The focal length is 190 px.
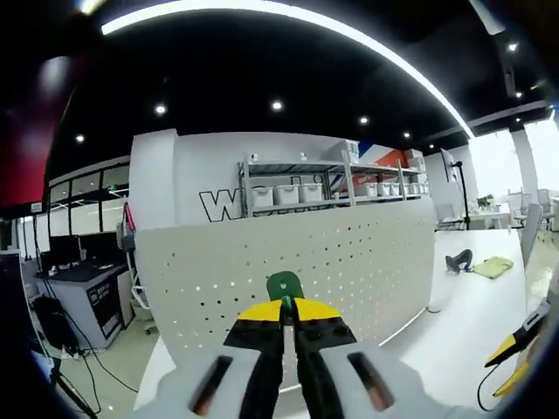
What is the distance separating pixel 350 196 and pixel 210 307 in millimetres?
2593

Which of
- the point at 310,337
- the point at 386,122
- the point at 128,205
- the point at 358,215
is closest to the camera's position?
the point at 310,337

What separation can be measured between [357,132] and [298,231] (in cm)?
396.4

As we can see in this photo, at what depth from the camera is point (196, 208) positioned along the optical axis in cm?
242.3

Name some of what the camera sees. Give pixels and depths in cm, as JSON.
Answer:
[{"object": "white perforated plate", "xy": [288, 254], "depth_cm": 27.3}, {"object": "small green hook", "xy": [283, 285], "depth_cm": 12.4}]

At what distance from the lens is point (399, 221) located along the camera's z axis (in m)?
0.37

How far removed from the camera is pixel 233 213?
2.61m

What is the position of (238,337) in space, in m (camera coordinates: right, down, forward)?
(-0.021, 0.056, 0.068)

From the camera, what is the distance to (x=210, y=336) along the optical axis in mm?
223

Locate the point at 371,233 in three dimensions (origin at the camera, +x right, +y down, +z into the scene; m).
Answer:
(0.171, 0.039, 0.331)

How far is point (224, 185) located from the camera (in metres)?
2.58

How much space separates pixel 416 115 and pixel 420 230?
160.39 inches

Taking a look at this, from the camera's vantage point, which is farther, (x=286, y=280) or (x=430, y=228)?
(x=430, y=228)

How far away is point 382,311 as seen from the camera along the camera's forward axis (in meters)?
0.34

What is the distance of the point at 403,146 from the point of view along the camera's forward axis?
4.13m

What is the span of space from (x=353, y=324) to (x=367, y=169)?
325.9 centimetres

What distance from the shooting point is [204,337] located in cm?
22.1

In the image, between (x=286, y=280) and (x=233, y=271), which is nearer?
(x=286, y=280)
